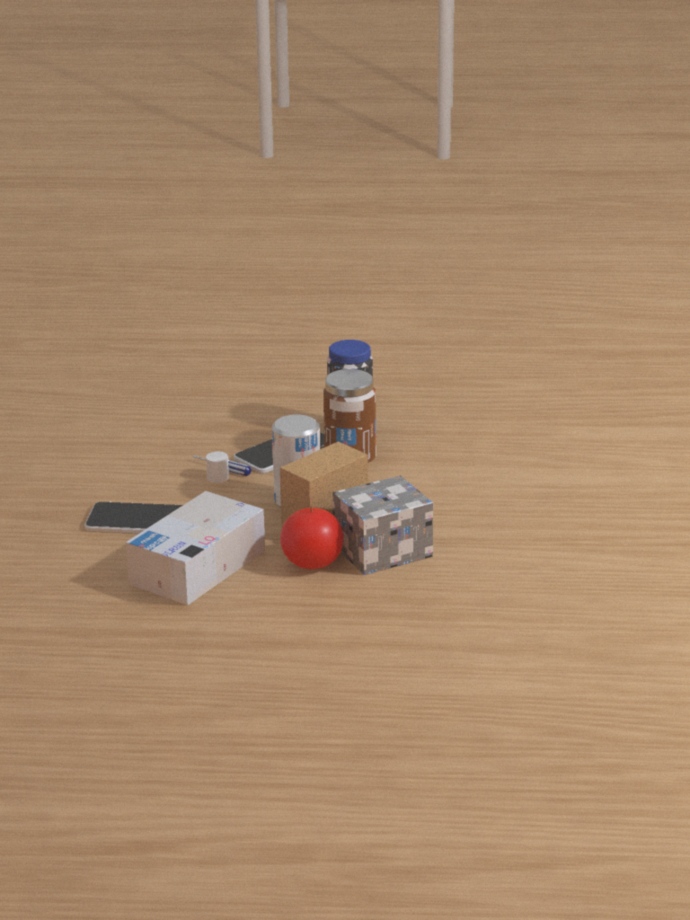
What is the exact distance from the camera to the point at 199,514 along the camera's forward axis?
2.532m

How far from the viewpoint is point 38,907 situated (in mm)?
1927

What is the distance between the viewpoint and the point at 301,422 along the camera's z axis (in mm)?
2646

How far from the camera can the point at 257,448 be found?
2831mm

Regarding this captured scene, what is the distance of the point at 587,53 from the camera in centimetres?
483.2

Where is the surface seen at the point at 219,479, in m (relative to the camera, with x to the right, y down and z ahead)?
(-0.180, 0.028, 2.751)

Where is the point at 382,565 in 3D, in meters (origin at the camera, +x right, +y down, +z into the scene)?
(0.049, 0.139, 2.518)

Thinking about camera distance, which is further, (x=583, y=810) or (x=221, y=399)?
(x=221, y=399)

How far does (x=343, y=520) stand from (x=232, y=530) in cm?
15.1

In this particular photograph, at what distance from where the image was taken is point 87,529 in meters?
2.626

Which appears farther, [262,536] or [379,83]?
[379,83]

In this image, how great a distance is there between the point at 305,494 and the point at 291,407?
17.28 inches

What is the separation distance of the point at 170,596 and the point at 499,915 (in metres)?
0.727

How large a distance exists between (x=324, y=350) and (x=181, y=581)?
82.8 centimetres

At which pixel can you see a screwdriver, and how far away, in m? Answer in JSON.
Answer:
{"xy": [234, 467], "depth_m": 2.769}

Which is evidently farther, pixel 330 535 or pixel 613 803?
pixel 330 535

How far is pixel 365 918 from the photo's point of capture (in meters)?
1.906

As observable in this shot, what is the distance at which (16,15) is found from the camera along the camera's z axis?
526.3 centimetres
